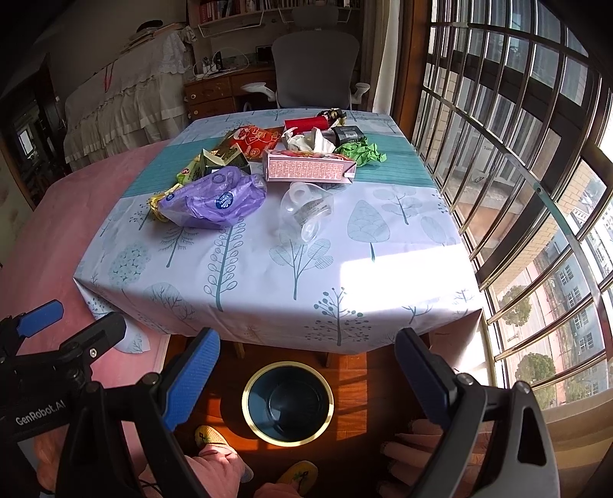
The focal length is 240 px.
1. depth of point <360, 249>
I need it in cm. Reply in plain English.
The depth of point <360, 249> is 28.6 cm.
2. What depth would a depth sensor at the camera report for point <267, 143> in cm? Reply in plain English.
Measured from the camera, point <267, 143> is 43.4 cm away.
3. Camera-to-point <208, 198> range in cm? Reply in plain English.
From the viewpoint of this photo, point <208, 198> is 26.9 cm away.
